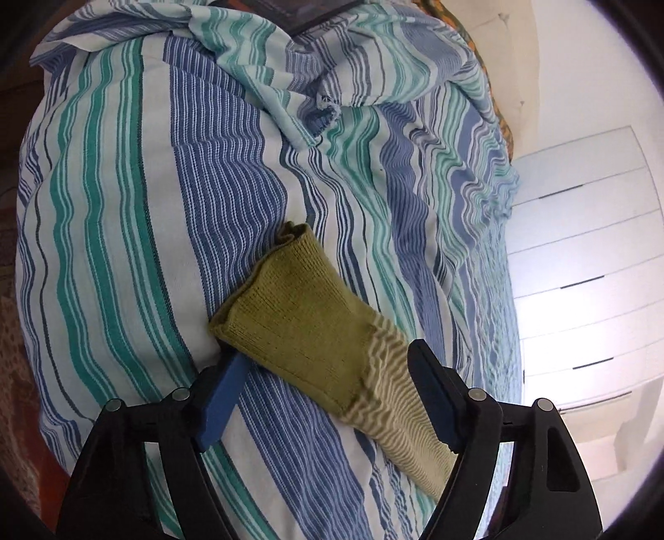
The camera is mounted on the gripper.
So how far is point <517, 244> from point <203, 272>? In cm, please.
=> Best guess: 240.6 cm.
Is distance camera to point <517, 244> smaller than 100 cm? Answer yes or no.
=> no
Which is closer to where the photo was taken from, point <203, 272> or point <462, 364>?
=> That's point <203, 272>.
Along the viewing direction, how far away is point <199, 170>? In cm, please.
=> Looks like 9.5 cm.
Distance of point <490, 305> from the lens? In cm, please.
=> That's 60.0 cm.
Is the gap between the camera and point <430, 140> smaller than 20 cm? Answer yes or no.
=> no
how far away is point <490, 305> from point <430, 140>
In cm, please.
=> Best guess: 51.7 cm.
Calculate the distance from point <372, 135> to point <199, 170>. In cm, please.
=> Roughly 17.4 cm in a straight line.
